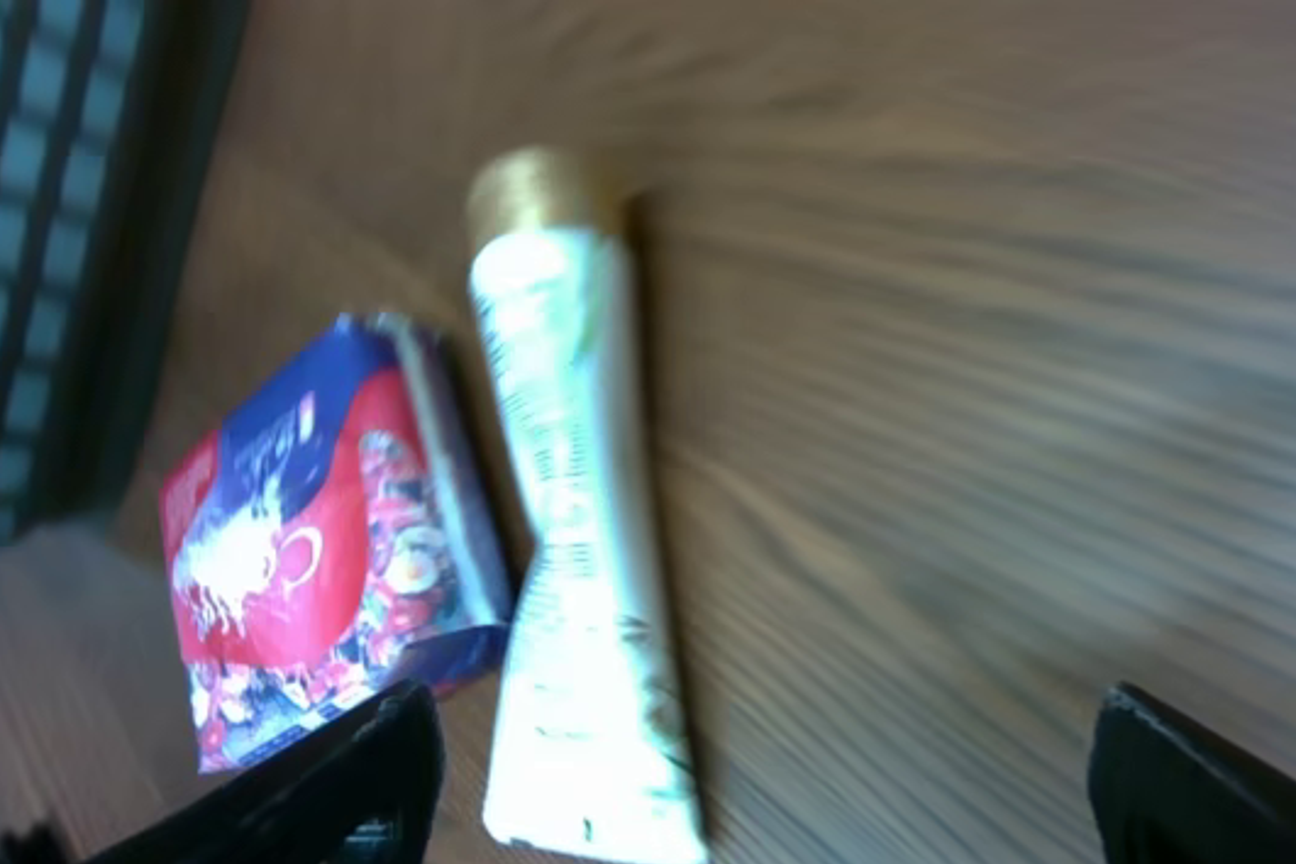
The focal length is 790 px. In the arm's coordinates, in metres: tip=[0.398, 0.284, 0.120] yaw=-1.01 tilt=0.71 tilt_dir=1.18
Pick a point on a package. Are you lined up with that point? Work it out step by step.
Package: pixel (338, 574)
Spot straight below the gripper: (977, 628)
Offset right in the image ≈ -0.184 m
Offset up in the image ≈ 0.010 m
Image right, in the arm's axes = (cos(yaw), sin(yaw)) = (cos(-1.01), sin(-1.01)) = (0.532, -0.847)
Image up, in the arm's axes = (-sin(yaw), cos(yaw)) = (0.847, 0.532)
Move = offset right · image right + offset up · image up = -0.184 · (0.532, -0.847) + 0.010 · (0.847, 0.532) = (-0.089, 0.161) m
Target = tip + move = (0.398, 0.284) + (-0.089, 0.161) = (0.309, 0.445) m
Length of the move = √((-0.089)² + 0.161²) = 0.184 m
Lined up (within 0.02 m)? 0.184 ≥ 0.02, so no
